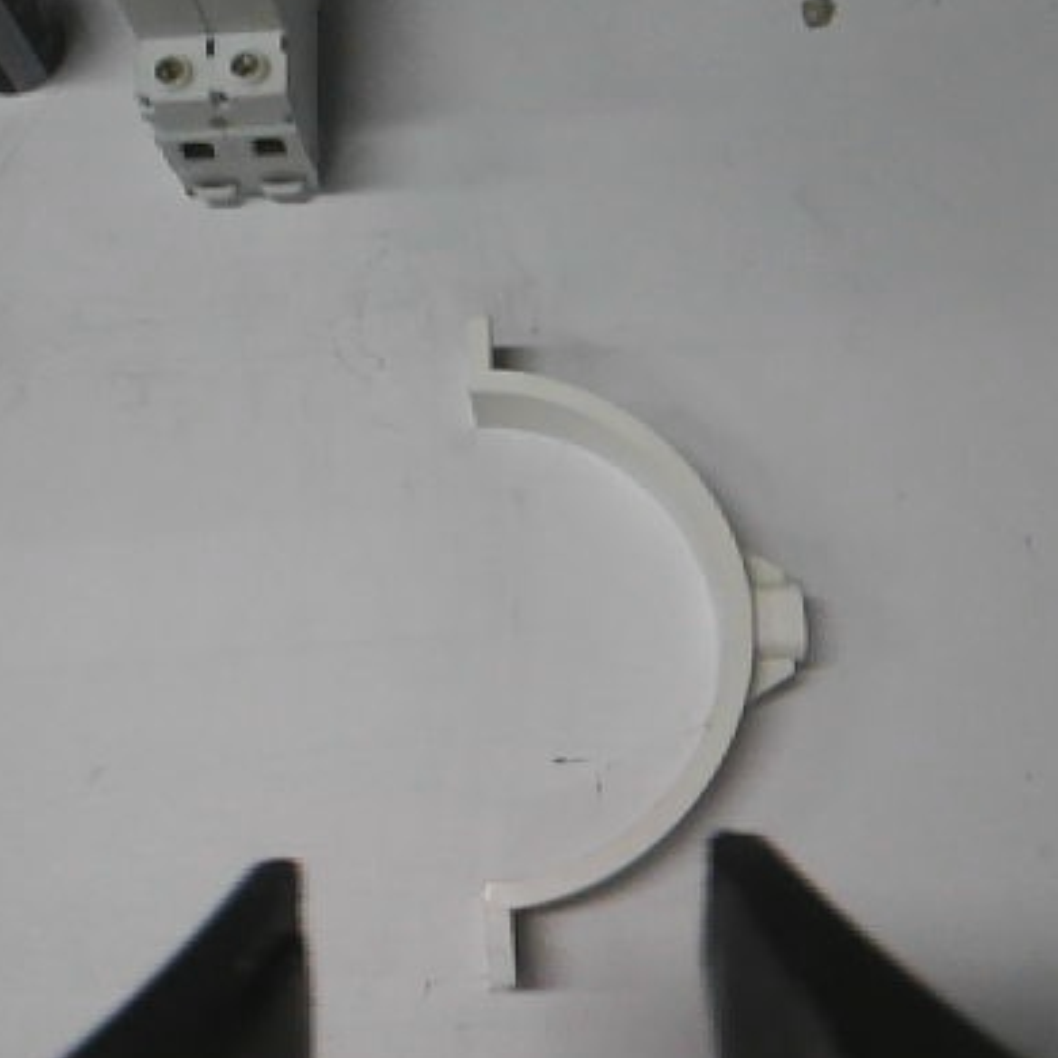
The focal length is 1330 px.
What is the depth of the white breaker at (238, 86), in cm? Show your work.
Physical size ≈ 4.4 cm
Endpoints: (136, 86), (316, 86)
Apparent size = 316 - 136 = 180 px
Depth = focal length · physical size / apparent size = 1330 · 4.4 / 180 = 32.5 cm
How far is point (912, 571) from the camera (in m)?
0.309
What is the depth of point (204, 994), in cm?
8.9
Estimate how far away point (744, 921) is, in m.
0.099
